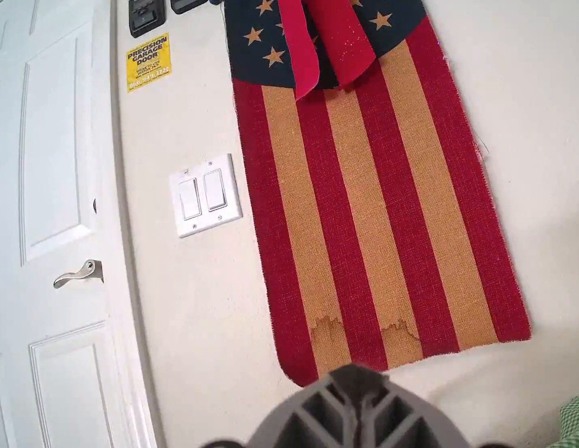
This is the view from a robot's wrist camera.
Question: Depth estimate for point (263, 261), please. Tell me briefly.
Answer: The depth of point (263, 261) is 588 mm.

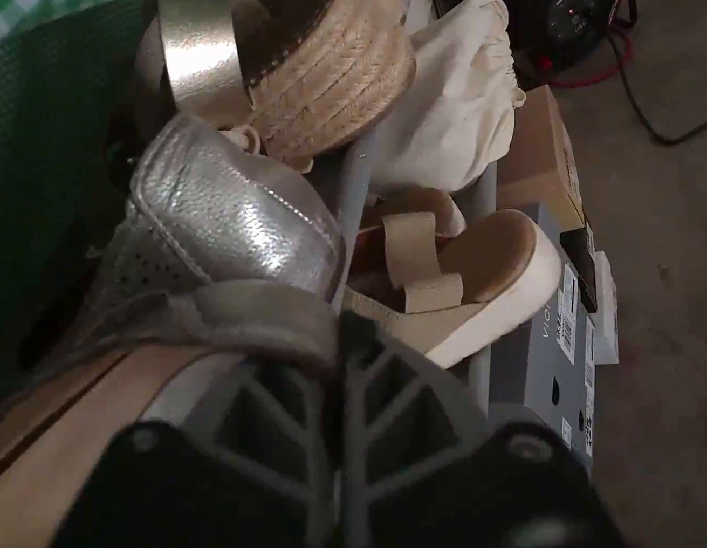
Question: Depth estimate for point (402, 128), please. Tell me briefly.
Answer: The depth of point (402, 128) is 419 mm.

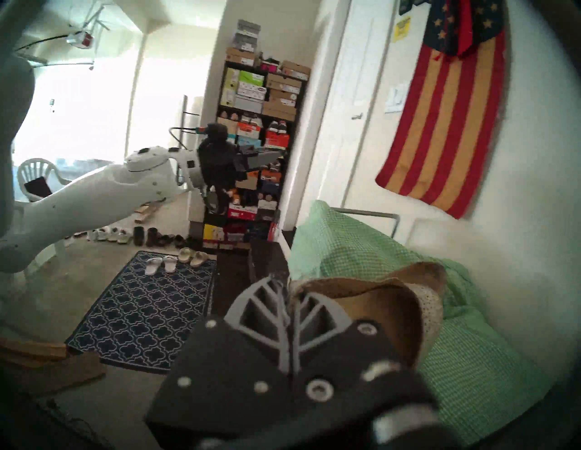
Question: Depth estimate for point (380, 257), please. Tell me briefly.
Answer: The depth of point (380, 257) is 402 mm.

